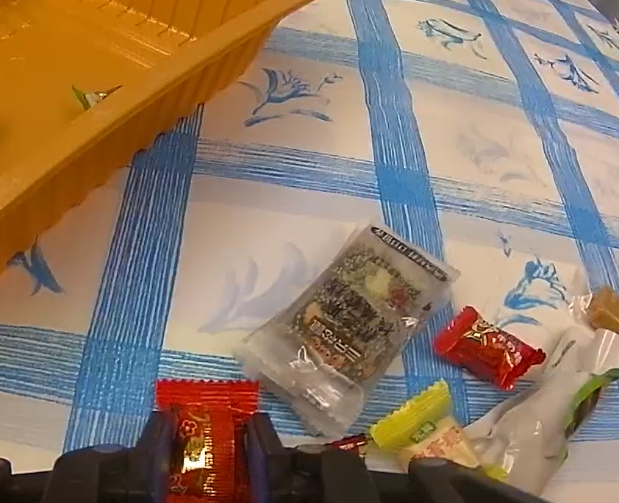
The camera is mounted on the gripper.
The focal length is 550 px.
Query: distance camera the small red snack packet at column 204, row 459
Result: 5.4 inches
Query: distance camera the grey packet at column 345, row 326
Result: 7.2 inches
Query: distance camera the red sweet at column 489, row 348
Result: 7.8 inches
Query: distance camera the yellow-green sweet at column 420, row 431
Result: 6.9 inches
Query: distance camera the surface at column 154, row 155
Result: 9.4 inches
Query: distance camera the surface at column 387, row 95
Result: 12.1 inches
